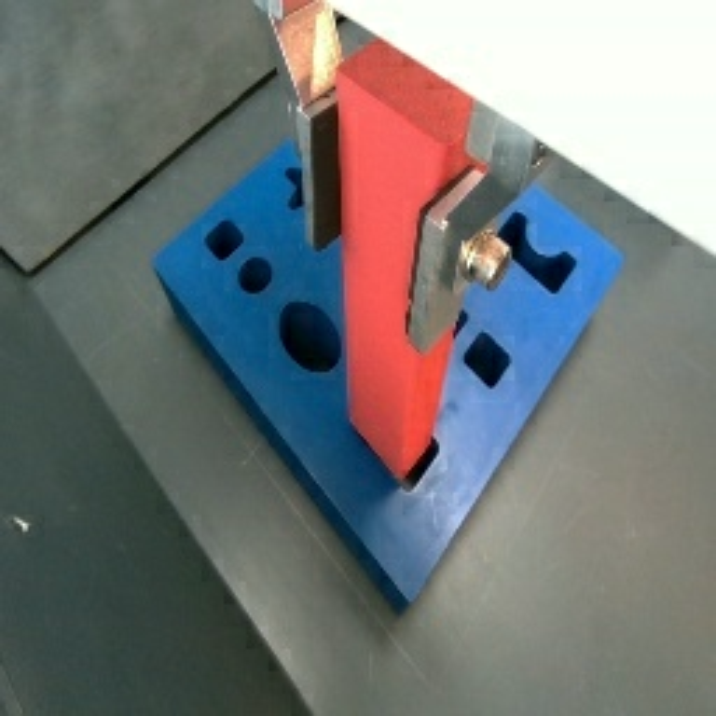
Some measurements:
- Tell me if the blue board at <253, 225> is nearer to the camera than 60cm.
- yes
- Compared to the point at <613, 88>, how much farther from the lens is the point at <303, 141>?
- roughly 7.4cm
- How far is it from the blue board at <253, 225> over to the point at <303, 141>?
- roughly 17.5cm
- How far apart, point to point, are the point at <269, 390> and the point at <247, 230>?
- roughly 9.5cm
